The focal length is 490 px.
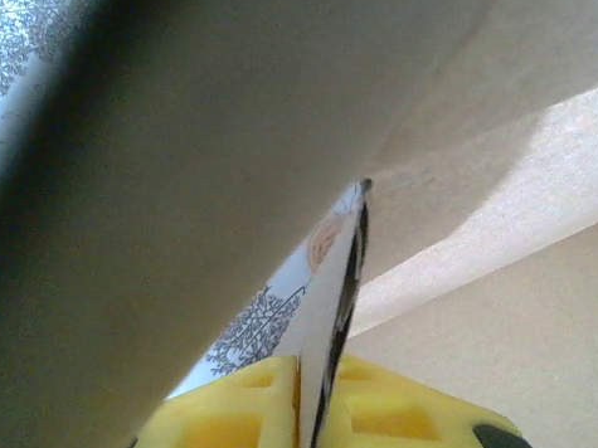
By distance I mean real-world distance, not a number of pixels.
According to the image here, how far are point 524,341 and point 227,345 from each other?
171mm

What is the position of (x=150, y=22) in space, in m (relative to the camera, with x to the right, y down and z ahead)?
(-0.085, -0.115, 0.271)

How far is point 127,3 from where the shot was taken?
27.3cm

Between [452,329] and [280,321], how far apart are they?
9.8 centimetres

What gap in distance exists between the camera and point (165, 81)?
267 millimetres

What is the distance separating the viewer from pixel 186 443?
2.73 inches

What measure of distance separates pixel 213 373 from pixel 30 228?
116 mm

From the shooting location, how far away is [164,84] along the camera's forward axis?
266mm

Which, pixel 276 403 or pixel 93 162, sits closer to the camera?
pixel 276 403

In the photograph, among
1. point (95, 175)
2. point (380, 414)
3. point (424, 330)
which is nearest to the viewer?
point (380, 414)

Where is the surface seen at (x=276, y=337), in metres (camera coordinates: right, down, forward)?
(-0.012, 0.059, 0.261)

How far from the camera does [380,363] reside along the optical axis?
10.46 inches

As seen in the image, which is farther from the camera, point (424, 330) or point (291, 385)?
point (424, 330)

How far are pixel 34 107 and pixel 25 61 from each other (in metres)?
0.027

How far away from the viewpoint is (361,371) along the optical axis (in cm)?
8.2

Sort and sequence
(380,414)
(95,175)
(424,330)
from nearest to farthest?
(380,414) → (95,175) → (424,330)

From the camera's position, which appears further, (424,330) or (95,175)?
(424,330)

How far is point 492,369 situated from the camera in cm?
28.1

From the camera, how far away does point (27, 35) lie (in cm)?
25.9

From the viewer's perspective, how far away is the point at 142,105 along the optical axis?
0.261 m

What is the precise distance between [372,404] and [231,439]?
22mm

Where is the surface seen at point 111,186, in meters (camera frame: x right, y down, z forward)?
(-0.096, -0.019, 0.250)

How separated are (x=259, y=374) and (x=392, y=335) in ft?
0.649
